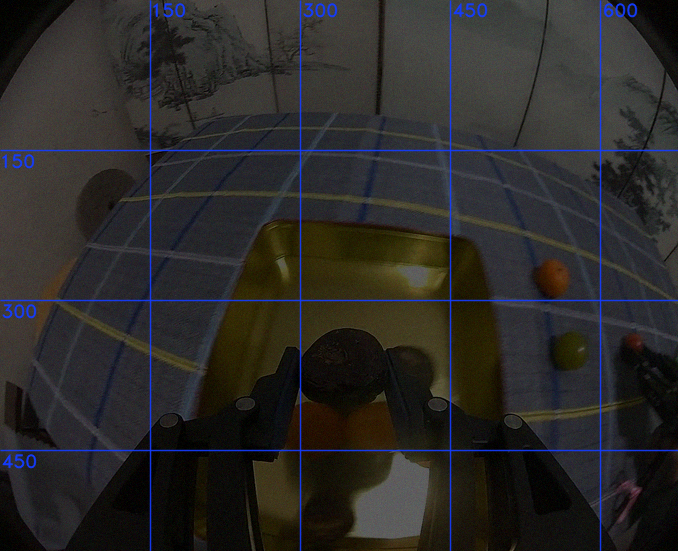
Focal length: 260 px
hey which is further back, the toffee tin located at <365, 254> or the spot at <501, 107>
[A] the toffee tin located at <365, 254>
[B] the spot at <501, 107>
[B] the spot at <501, 107>
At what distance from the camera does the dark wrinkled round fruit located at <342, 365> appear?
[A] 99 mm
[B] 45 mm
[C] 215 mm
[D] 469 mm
[A] 99 mm
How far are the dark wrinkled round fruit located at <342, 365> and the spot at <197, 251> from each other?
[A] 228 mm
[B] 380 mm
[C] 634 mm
[A] 228 mm
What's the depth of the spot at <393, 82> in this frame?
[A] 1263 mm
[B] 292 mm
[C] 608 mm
[C] 608 mm
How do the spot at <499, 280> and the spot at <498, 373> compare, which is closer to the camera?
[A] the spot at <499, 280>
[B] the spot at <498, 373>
[B] the spot at <498, 373>
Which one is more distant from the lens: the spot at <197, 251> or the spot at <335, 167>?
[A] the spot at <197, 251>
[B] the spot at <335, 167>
[B] the spot at <335, 167>
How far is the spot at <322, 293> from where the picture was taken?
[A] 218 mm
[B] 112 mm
[A] 218 mm
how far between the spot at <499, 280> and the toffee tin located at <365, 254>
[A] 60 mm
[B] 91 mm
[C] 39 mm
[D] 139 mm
[D] 139 mm
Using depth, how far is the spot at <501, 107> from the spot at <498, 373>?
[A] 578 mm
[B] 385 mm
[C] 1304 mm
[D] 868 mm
[D] 868 mm
